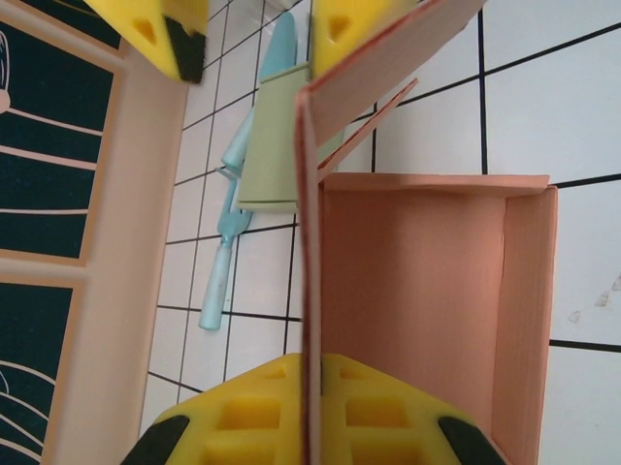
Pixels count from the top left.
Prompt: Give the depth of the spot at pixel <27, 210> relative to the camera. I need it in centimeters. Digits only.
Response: 52.3

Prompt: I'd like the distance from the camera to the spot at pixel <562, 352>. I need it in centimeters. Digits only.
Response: 22.9

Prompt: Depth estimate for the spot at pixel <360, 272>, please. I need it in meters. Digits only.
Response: 0.208

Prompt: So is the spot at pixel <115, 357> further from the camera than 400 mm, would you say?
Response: yes

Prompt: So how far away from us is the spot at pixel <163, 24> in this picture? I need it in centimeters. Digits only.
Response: 9.6

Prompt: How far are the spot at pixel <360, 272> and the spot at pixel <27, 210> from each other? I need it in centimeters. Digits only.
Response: 52.4

